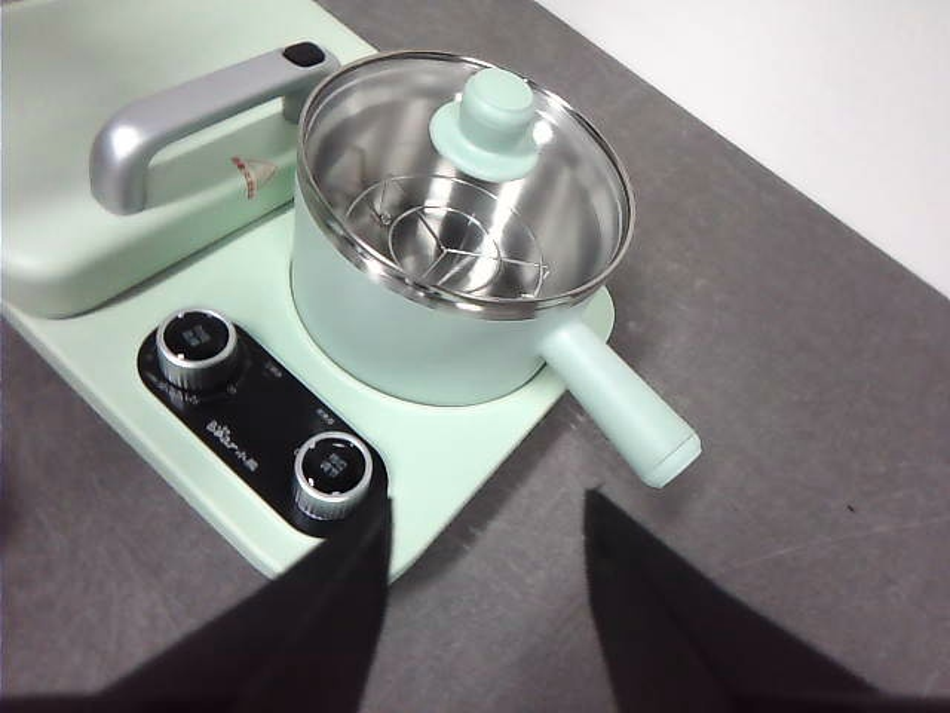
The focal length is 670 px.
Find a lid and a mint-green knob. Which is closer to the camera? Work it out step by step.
Lid: pixel (499, 219), depth ≈ 36.8 cm
Mint-green knob: pixel (480, 132), depth ≈ 26.9 cm
Depths: 26.9 < 36.8
Closer to the camera: mint-green knob
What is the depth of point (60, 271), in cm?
28.7
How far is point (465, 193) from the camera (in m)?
0.367
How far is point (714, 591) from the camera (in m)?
0.086
